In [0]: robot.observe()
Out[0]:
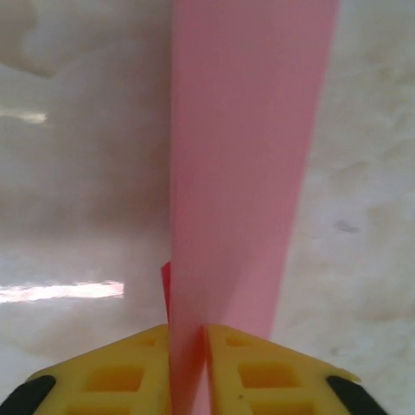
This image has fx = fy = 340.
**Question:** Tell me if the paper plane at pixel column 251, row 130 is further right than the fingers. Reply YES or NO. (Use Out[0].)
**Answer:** YES

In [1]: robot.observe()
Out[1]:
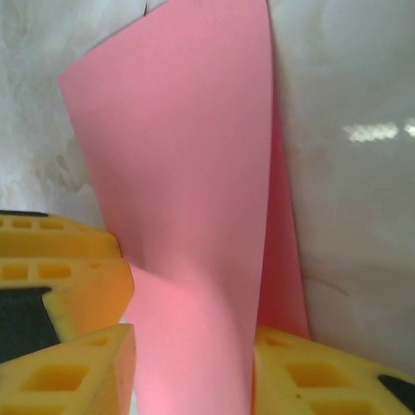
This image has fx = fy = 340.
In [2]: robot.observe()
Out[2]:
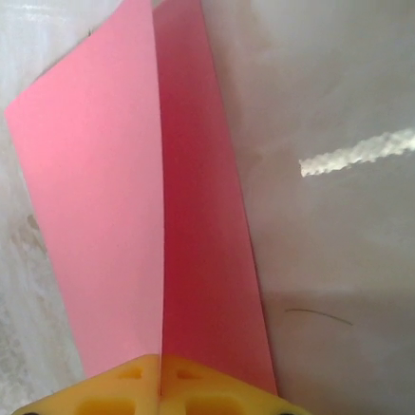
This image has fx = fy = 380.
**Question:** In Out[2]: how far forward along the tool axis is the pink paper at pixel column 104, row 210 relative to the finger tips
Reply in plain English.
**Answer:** Around 1.6 inches forward.

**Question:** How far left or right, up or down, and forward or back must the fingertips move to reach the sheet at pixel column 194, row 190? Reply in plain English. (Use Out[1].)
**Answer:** Move 0.1 inches to the right, 1.3 inches up and 1.1 inches forward.

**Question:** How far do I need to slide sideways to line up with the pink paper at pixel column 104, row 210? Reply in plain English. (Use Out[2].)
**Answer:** 0.7 inches to the left, more or less.

